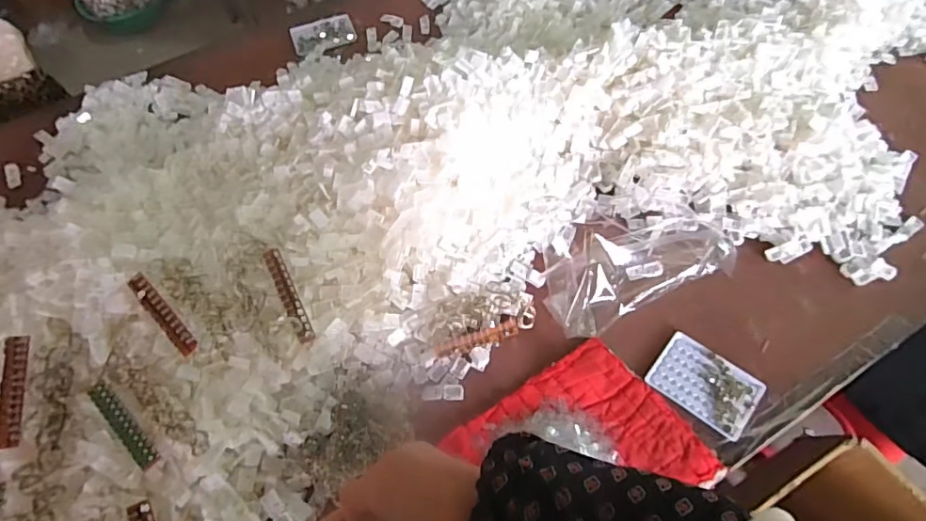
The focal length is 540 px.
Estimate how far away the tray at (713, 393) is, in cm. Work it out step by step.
Edge pixels: (660, 354), (751, 417)
Real size ≈ 14.9 cm
Size in the image = √((751 − 660)² + (417 − 354)²) = 111 px
Distance from the camera = focal length × real size / size in the image = 540 × 14.9 / 111 = 72.5 cm
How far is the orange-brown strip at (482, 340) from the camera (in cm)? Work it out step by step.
Edge pixels: (435, 354), (518, 326)
Real size ≈ 12.3 cm
Size in the image = √((518 − 435)² + (354 − 326)²) = 88 px
Distance from the camera = focal length × real size / size in the image = 540 × 12.3 / 88 = 75.5 cm
